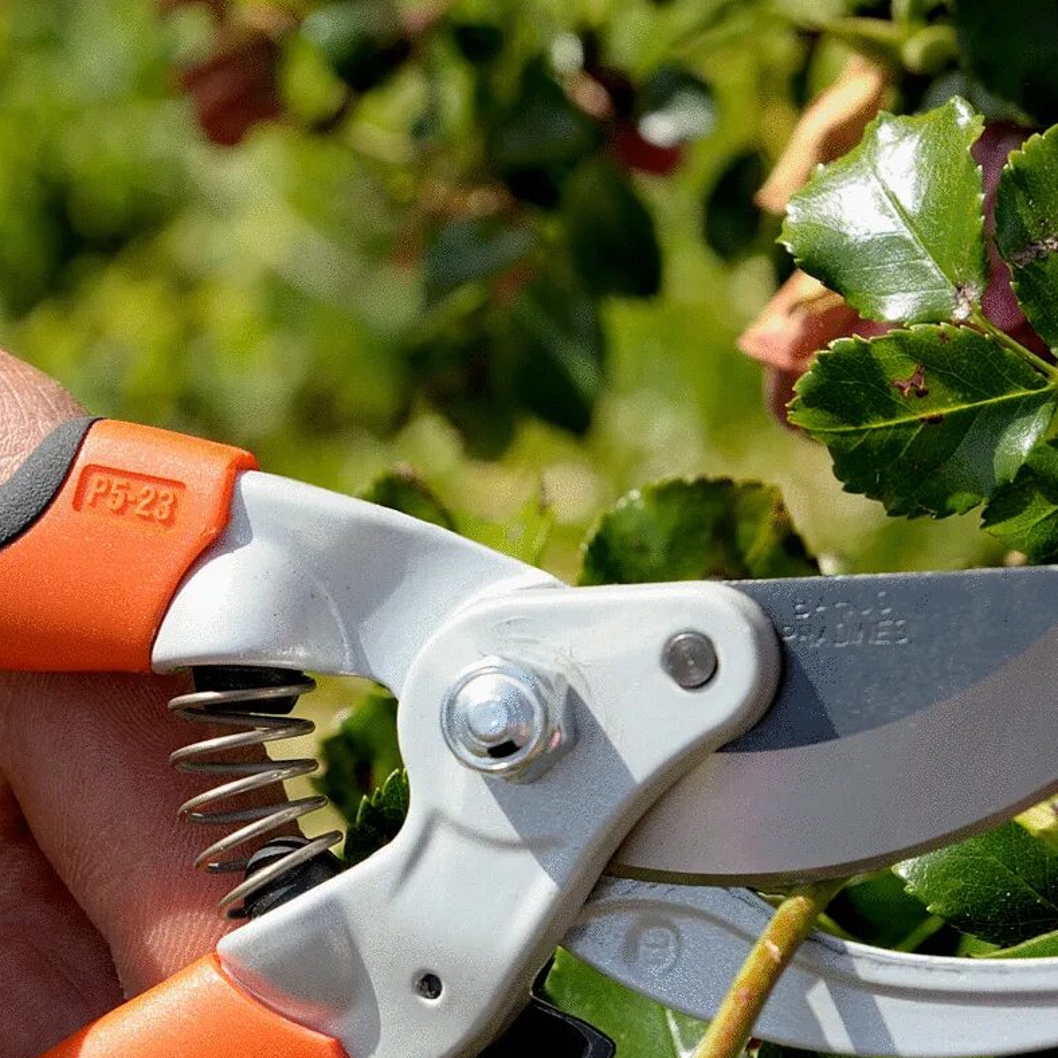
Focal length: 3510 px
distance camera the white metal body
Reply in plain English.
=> Roughly 34.4 cm from the viewpoint.
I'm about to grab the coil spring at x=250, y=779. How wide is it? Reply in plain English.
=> Close to 1.5 cm.
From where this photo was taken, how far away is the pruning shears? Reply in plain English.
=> Estimated at 34.9 cm.
